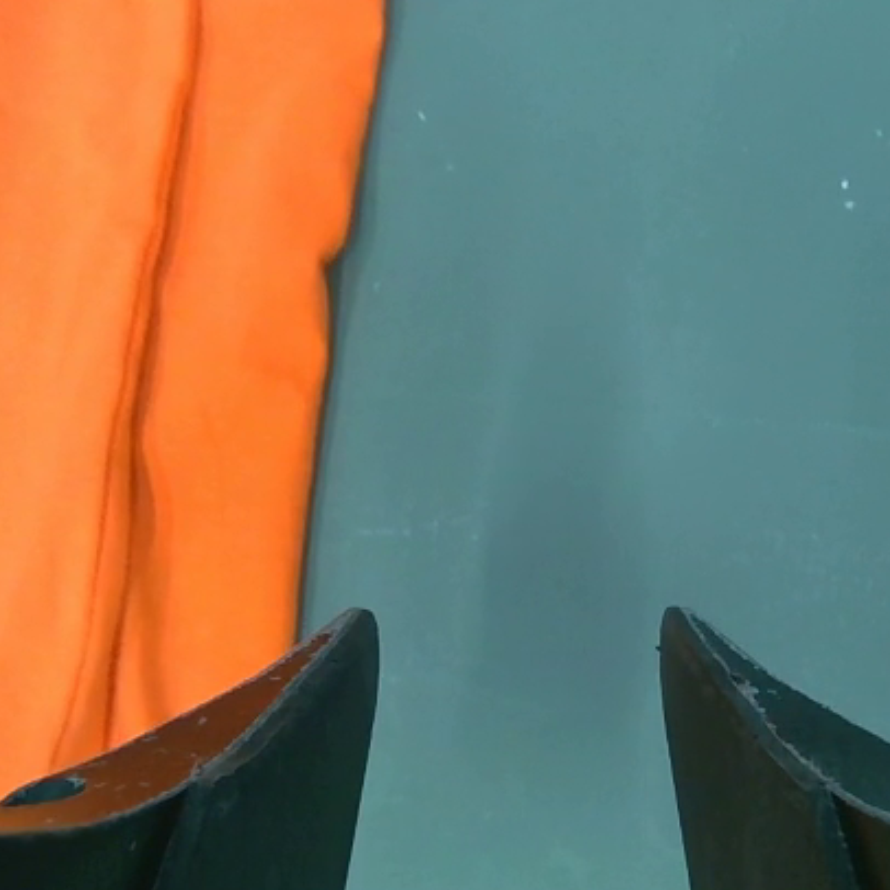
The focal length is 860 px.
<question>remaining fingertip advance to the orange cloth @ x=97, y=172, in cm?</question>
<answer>13</answer>
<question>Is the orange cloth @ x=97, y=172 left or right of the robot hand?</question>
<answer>left</answer>
